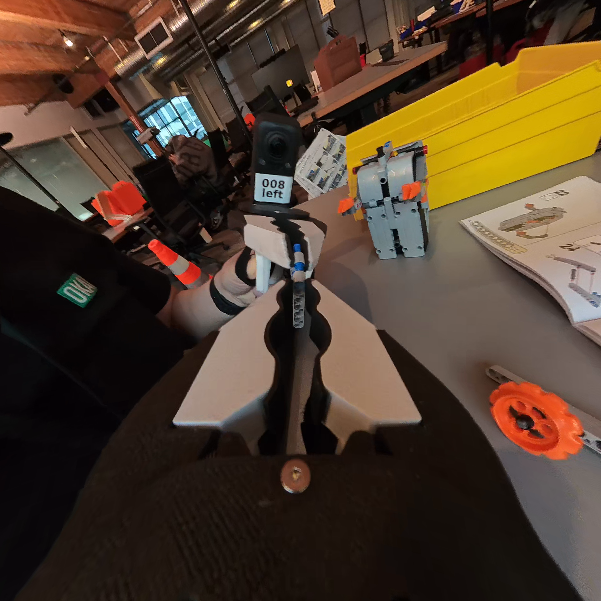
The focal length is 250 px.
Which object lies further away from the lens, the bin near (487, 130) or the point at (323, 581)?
The bin near (487, 130) lies farther out.
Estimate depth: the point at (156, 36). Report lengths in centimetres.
465.9 centimetres, roughly.
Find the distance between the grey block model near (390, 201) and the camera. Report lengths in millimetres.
Roughly 271 millimetres.
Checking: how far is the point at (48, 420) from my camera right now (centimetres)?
It's 19.8 centimetres away.
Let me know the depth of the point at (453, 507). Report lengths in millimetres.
The depth is 46 millimetres.
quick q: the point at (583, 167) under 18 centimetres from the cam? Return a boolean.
False
